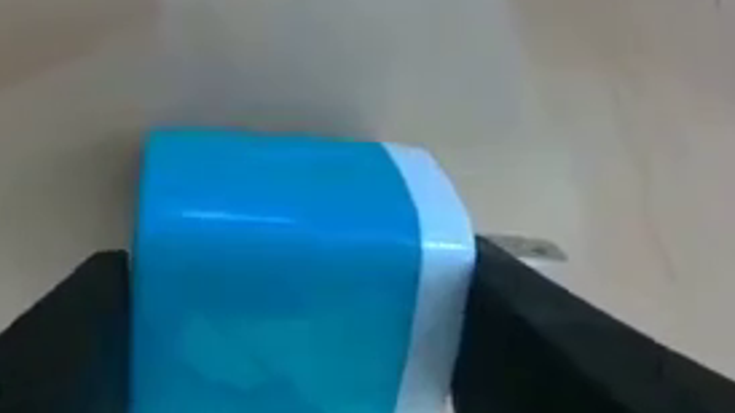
What's the as-the-crow-flies distance from the spot at pixel <690, 197> to the spot at pixel <52, 130>?
A) 99 mm
B) 212 mm
-> A
Tell me which of the spot at pixel <52, 130> and the spot at pixel <588, 312> is more distant from the lens.
A) the spot at pixel <52, 130>
B) the spot at pixel <588, 312>
-> A
From this vantage point, how far off is the spot at pixel <30, 328>?
A) 78 mm
B) 814 mm
C) 372 mm
D) 170 mm
-> A
Depth to the spot at pixel <714, 191>, please.
A) 95 mm
B) 147 mm
-> B
Give me the range from the camera to the spot at pixel <291, 272>.
A) 97 mm
B) 188 mm
-> A
